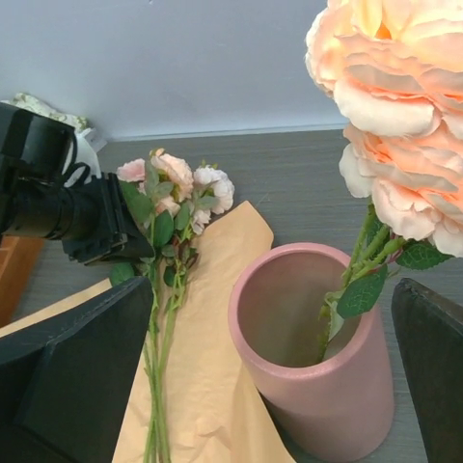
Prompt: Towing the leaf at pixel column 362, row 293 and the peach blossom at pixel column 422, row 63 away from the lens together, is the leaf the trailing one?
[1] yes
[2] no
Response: 2

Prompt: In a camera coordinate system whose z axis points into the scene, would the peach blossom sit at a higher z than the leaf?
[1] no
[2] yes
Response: 1

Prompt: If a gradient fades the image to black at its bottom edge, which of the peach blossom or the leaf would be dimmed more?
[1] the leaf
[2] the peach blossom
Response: 1

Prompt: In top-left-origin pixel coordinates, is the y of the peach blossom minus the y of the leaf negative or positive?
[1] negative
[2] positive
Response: 1

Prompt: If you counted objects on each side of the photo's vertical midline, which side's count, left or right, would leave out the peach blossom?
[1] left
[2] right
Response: 1

